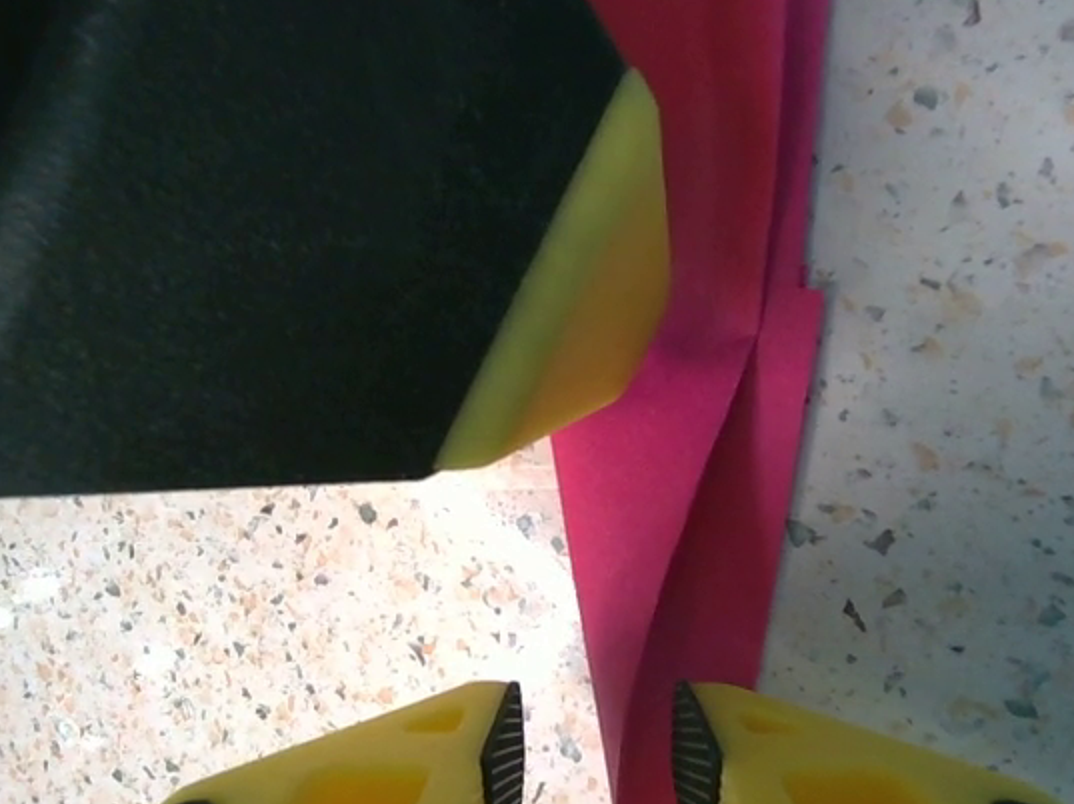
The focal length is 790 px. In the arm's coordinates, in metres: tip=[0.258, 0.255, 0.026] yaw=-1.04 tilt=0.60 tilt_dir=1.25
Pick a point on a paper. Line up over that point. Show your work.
Paper: pixel (675, 481)
Going straight down, the gripper lands at: (647, 677)
Offset right in the picture ~ 0.005 m
Offset up in the picture ~ 0.027 m
Picture right, in the arm's axes = (cos(yaw), sin(yaw)) = (cos(-1.04), sin(-1.04)) = (0.506, -0.862)
Picture up, in the arm's axes = (-sin(yaw), cos(yaw)) = (0.862, 0.506)
Move = offset right * picture right + offset up * picture up = 0.005 * (0.506, -0.862) + 0.027 * (0.862, 0.506) = (0.026, 0.009) m
New position = tip + move = (0.258, 0.255) + (0.026, 0.009) = (0.284, 0.264) m
Length of the move = sqrt(0.026**2 + 0.009**2) = 0.028 m
Lined up already (within 0.02 m)? 0.028 >= 0.02, so no
